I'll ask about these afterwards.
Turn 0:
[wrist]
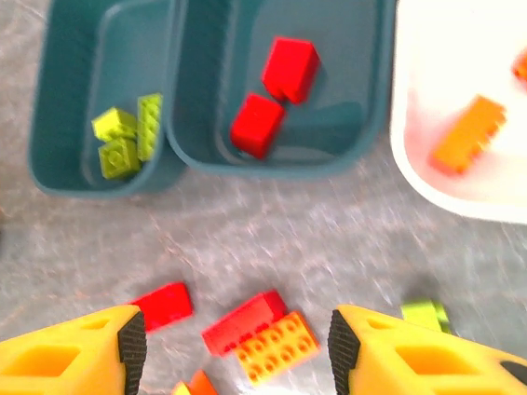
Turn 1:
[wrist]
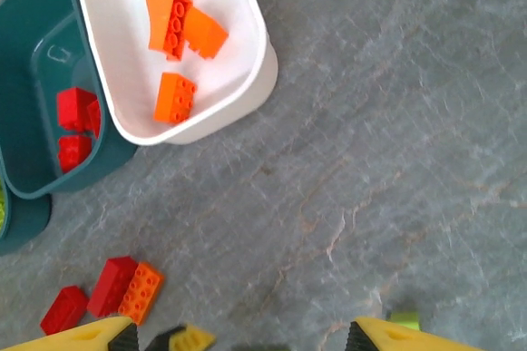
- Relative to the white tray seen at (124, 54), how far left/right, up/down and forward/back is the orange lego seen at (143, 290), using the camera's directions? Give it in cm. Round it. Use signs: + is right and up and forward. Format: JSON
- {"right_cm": 2, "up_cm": -25, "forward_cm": 0}
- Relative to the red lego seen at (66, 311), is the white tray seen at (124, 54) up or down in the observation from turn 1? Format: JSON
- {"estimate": "up"}
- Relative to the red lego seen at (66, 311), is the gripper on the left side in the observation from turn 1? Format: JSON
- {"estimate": false}
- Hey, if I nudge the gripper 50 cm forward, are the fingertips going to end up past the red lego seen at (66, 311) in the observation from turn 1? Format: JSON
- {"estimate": true}
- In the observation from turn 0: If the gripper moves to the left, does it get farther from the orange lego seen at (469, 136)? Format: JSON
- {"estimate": true}
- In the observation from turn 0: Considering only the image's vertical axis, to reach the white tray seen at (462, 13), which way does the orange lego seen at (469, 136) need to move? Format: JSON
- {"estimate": "up"}
